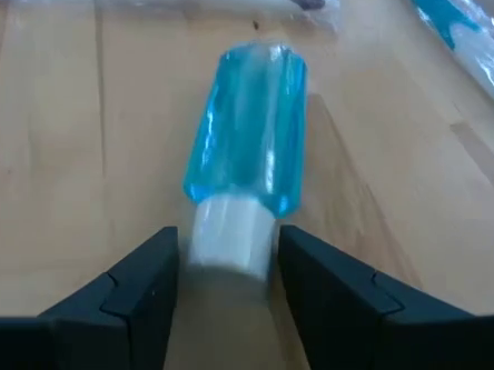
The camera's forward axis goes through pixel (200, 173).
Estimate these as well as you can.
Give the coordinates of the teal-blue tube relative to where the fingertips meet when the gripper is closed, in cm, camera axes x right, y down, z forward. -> (0.5, -3.4, 0.1)
